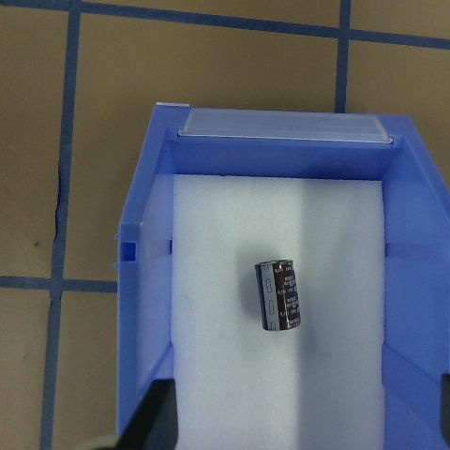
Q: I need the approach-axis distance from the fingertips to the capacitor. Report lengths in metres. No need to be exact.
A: 0.17
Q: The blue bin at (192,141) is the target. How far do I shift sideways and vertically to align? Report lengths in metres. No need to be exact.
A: left 0.07, then up 0.11
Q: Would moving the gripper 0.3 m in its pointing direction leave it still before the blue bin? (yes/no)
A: no
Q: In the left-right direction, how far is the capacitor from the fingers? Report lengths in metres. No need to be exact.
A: left 0.01
